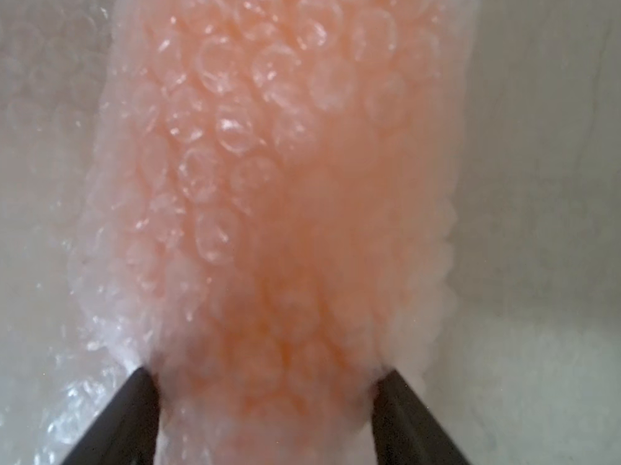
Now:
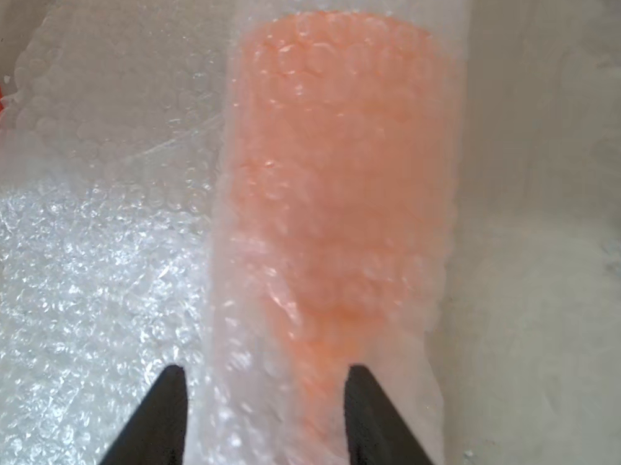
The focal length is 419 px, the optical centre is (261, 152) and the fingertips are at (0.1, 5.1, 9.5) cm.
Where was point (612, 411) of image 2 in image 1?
out of view
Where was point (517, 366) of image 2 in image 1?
[597, 354]
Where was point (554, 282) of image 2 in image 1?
out of view
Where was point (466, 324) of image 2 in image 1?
[523, 302]
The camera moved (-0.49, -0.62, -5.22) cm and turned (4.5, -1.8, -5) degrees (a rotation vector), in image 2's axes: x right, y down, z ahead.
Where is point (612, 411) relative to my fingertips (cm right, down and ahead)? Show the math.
Same point in image 1: out of view, so can't triangulate
Estimated depth ≈ 15.8 cm
Right of the camera ≈ 13.3 cm
Down from the camera ≈ 9.2 cm
Offset = (right, down, depth) − fingertips = (13.3, 9.2, 15.8) − (0.1, 5.1, 9.5) = (13.2, 4.1, 6.3) cm
Is that point where the fingertips would close? no
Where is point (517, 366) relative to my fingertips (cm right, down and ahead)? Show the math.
Same point in image 1: (597, 354)
Lens distortion: small
Without the rotation = (597, 354) rotated by (-4.5, 1.8, 5) degrees = (614, 434)
Disparity in x = 614 − 517 = 97 px
Pixels from centre = 614 − 261 = 353 px
Depth = (focal length × move right − pixels from centre × move ahead) / disparity = (419 × (-0.49) − 353 × (-5.22)) / 97 = (-205.31 − (-1842.66)) / 97 = 1637.35 / 97 = 16.9 cm
Right of the camera ≈ 10.4 cm
Down from the camera ≈ 8.1 cm
Offset = (right, down, depth) − fingertips = (10.4, 8.1, 16.9) − (0.1, 5.1, 9.5) = (10.3, 3.0, 7.4) cm
Is that point where the fingertips would close? no
